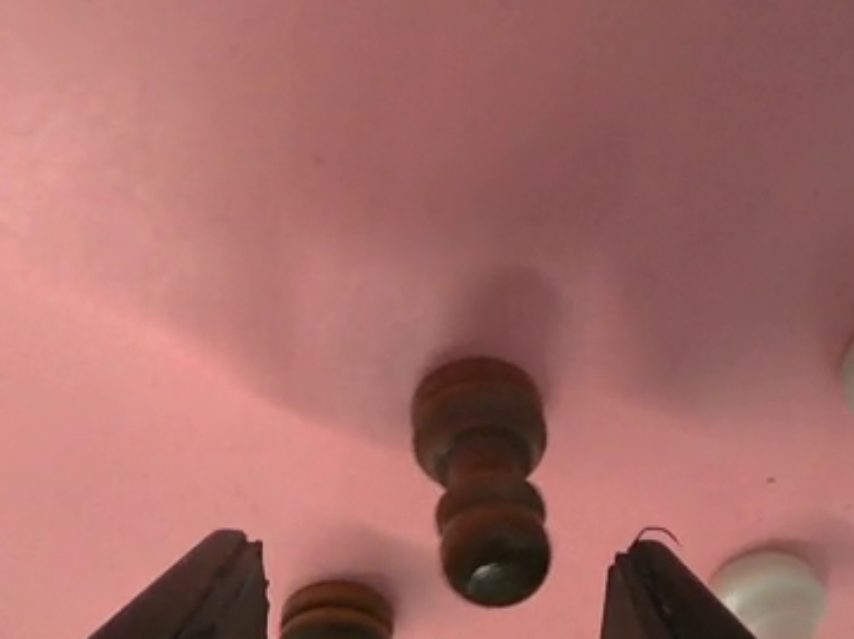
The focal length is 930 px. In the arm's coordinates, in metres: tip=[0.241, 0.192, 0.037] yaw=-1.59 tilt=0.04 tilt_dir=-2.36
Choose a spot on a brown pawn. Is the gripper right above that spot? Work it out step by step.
Brown pawn: at (476, 410)
Spot straight below the gripper: (444, 589)
Error right in the picture ≈ 0.004 m
Error up in the picture ≈ 0.010 m
Picture right, in the arm's axes = (cos(yaw), sin(yaw)) = (cos(-1.59), sin(-1.59)) = (-0.019, -1.000)
Picture up, in the arm's axes = (-sin(yaw), cos(yaw)) = (1.000, -0.019)
Move = error right × picture right + error up × picture up = 0.004 × (-0.019, -1.000) + 0.010 × (1.000, -0.019) = (0.010, -0.004) m
Goal = tip + move = (0.241, 0.192) + (0.010, -0.004) = (0.251, 0.188) m
Distance to move = √(0.010² + (-0.004)²) = 0.011 m
Lined up (within 0.02 m)? 0.011 < 0.02, so yes
